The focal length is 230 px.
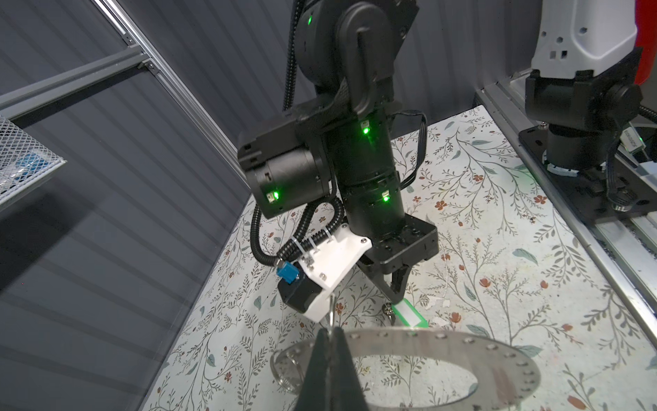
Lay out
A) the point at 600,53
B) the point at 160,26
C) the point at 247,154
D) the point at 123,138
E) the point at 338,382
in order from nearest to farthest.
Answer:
the point at 338,382 < the point at 247,154 < the point at 600,53 < the point at 123,138 < the point at 160,26

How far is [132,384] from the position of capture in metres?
0.462

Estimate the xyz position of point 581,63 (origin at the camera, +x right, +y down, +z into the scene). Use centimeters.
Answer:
(25.2, -13.2, 23.4)

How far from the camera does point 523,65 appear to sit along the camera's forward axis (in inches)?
20.85

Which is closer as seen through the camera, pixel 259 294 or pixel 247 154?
pixel 247 154

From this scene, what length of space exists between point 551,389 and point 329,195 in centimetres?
26.3

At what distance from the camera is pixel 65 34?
49.0 centimetres

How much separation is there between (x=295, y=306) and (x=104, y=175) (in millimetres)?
549

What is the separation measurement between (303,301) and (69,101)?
2.058ft

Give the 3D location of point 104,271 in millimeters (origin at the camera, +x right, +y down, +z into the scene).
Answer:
(-441, 121, 463)

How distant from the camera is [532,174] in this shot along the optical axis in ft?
1.194

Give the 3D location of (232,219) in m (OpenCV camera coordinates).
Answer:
(-0.313, 0.042, 0.770)

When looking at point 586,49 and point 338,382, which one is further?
point 586,49

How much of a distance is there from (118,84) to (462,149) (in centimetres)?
78.6

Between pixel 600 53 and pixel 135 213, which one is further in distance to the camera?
pixel 135 213

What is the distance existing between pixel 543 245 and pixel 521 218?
0.045 m

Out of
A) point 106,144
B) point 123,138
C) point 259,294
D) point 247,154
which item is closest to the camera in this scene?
point 247,154

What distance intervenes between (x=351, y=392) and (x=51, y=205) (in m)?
0.617

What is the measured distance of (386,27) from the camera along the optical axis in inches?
5.53

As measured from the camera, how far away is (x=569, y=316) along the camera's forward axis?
9.43 inches

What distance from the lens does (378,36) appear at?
0.462 feet

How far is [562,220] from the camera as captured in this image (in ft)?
0.983

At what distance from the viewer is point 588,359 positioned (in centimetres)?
21.4
